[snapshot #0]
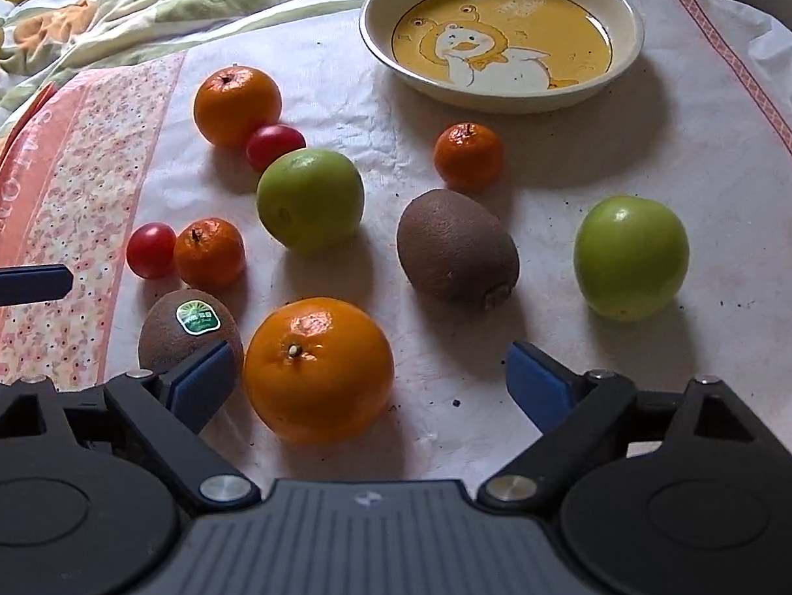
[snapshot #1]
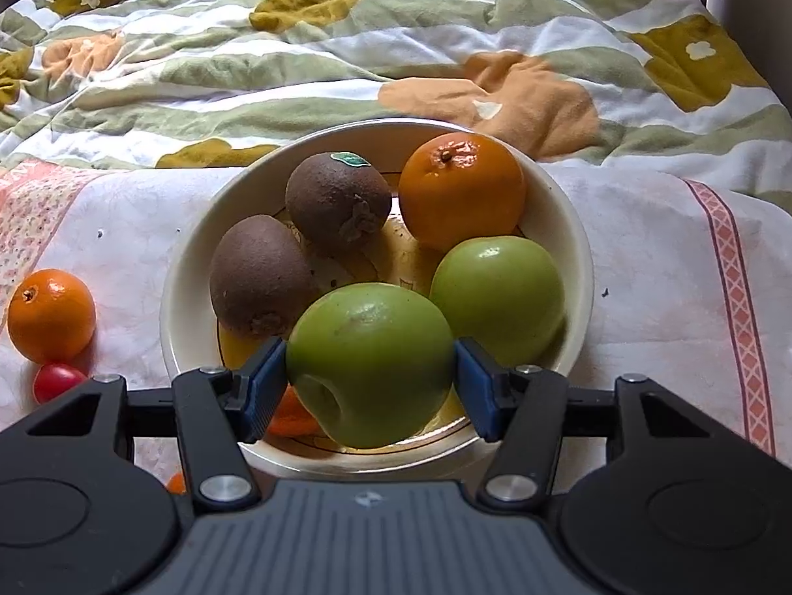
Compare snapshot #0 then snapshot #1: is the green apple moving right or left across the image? Left
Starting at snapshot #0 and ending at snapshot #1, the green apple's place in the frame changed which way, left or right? Left
